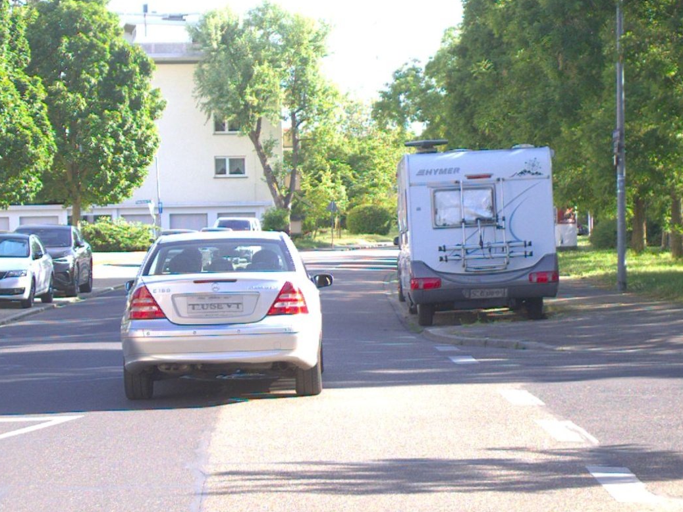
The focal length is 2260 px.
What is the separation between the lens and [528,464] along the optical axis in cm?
1423

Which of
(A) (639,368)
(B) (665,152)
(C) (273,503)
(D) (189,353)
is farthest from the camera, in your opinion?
(B) (665,152)

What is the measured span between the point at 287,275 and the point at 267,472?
484cm

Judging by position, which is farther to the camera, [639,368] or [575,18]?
[575,18]

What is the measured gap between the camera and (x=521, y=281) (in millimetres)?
34049

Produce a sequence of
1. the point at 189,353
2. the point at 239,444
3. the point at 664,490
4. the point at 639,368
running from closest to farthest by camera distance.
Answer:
the point at 664,490
the point at 239,444
the point at 189,353
the point at 639,368

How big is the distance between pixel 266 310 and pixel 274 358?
15.2 inches

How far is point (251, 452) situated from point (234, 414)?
3146mm

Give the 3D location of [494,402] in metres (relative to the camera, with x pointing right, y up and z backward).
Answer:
(1.27, -1.21, -18.76)

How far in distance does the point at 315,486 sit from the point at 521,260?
21.3 m

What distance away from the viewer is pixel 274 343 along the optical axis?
1791 centimetres

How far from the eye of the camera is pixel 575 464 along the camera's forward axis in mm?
14259

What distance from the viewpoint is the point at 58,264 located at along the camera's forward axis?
149 feet

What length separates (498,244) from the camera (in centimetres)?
3396

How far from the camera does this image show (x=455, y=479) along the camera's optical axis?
13508mm

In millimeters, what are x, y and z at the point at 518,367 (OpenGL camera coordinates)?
(1810, -1135, -23135)

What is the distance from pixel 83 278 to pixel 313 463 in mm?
36469

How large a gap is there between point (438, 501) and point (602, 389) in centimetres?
736

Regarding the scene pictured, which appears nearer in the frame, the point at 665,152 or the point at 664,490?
the point at 664,490

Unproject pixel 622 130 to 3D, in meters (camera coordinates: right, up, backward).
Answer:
(5.27, 2.34, -42.65)

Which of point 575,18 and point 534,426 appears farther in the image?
point 575,18

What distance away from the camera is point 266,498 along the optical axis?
494 inches

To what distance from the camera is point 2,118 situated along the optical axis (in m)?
71.9
